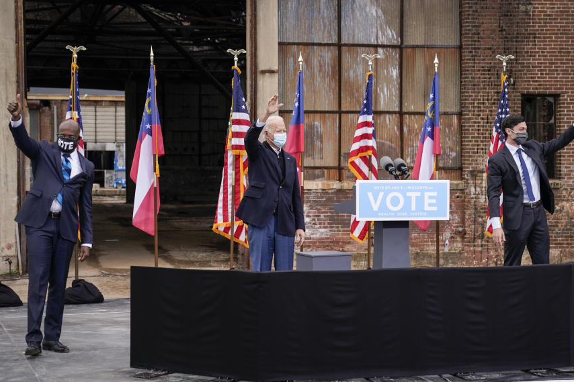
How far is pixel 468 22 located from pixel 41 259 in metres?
10.8

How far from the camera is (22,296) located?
12161 millimetres

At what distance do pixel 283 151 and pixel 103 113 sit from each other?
4710cm

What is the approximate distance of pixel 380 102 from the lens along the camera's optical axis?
15456mm

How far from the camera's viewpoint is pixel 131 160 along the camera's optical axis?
39209 millimetres

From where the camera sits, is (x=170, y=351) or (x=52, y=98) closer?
(x=170, y=351)

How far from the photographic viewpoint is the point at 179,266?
1566 cm

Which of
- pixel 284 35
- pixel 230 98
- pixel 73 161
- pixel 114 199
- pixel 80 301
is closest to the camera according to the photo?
pixel 73 161

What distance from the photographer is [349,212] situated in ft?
23.7

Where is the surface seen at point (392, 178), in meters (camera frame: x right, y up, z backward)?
(2.12, 0.26, -15.86)

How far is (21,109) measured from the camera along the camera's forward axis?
686cm

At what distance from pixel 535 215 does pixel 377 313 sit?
2.74 m

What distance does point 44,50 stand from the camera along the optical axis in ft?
105

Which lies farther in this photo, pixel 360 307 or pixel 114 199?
pixel 114 199

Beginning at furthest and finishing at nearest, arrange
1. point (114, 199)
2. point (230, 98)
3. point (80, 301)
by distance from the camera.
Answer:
point (114, 199)
point (230, 98)
point (80, 301)

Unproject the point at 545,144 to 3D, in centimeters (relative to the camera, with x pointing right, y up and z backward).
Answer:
(270, 49, -827)

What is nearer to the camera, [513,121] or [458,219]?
[513,121]

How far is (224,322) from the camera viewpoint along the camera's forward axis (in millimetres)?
5738

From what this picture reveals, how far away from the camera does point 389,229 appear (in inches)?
281

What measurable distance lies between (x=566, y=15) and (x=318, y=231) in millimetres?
6459

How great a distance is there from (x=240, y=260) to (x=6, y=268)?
14.0 feet

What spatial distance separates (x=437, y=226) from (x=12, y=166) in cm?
759

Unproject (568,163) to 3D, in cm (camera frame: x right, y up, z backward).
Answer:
(555, 54, -1562)
